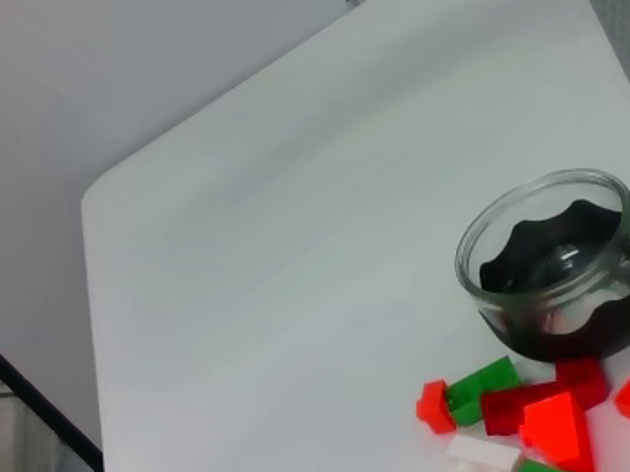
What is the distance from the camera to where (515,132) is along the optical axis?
577mm

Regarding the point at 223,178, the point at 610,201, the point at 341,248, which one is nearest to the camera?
the point at 610,201

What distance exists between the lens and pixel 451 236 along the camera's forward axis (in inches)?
21.41

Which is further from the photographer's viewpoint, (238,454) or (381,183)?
(381,183)

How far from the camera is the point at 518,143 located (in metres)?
0.569

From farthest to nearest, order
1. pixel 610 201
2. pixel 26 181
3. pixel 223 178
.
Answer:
pixel 26 181 → pixel 223 178 → pixel 610 201

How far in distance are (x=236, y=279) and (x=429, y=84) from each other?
0.170m

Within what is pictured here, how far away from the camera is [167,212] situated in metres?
0.727

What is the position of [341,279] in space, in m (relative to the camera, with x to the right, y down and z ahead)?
(0.014, 0.023, 0.568)

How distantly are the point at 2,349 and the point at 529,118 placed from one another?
0.513 meters

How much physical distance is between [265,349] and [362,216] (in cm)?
9.5

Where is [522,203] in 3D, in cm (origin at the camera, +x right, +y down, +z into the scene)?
(8.9, -1.4, 47.0)

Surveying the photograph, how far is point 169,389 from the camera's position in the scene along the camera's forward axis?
579 millimetres

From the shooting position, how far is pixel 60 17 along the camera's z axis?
0.778 m

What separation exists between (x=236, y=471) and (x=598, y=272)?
194 millimetres

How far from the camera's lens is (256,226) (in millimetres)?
652

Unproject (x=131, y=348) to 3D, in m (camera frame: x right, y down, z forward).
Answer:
(-0.104, 0.064, 0.629)

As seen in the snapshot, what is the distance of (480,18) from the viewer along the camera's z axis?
0.688 m

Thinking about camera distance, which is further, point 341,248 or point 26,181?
point 26,181

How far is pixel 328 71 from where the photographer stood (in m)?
0.752

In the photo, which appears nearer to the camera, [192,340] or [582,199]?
[582,199]

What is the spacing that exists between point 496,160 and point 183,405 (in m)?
0.205

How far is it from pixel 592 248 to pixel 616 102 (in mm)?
122
